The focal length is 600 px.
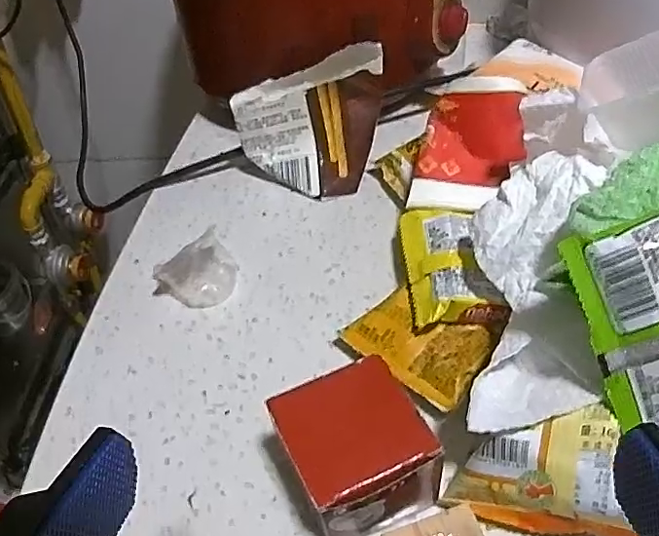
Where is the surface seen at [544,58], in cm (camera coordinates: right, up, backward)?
(14.6, 14.4, -37.6)

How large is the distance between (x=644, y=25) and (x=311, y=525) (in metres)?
0.345

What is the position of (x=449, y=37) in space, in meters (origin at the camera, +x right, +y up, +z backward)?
(0.081, 0.160, -0.389)

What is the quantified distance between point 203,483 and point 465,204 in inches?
7.56

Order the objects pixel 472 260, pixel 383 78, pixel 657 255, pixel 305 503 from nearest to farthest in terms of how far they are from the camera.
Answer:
pixel 657 255 < pixel 305 503 < pixel 472 260 < pixel 383 78

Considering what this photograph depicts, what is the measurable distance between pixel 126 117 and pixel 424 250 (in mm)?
523

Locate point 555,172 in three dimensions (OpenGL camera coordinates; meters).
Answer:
(0.099, 0.043, -0.250)

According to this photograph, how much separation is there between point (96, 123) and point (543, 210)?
616 mm

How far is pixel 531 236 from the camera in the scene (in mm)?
249

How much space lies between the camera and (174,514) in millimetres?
240

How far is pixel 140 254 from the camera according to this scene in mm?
357

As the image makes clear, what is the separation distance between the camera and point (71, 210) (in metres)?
0.757

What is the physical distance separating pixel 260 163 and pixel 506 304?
193 mm

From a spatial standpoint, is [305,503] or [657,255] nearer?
[657,255]

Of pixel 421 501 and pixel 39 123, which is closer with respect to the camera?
pixel 421 501

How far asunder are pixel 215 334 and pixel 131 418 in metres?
0.063

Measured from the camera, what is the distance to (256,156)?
0.383 metres

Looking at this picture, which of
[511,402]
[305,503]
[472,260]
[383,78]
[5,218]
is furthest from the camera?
[5,218]

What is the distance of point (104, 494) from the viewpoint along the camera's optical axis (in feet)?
0.315

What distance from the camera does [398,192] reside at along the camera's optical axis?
0.359 metres

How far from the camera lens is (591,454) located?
0.191m

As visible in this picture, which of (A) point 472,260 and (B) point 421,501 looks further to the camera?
(A) point 472,260

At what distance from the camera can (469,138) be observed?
0.321 m
